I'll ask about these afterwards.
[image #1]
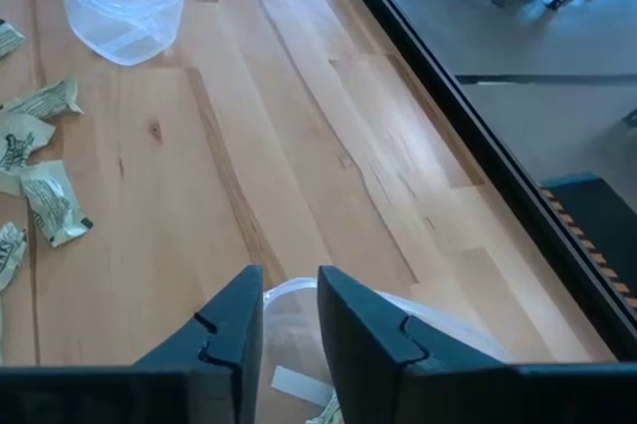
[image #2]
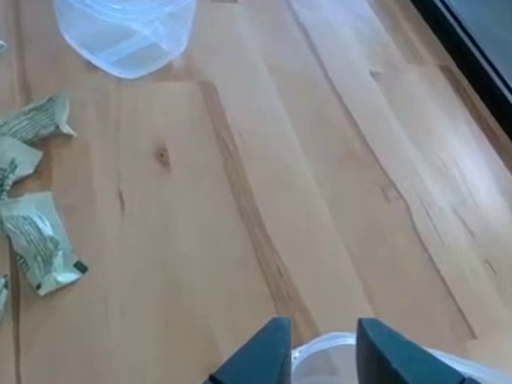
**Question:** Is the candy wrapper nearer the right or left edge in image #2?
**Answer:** Left.

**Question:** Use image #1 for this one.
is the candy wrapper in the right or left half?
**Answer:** Left.

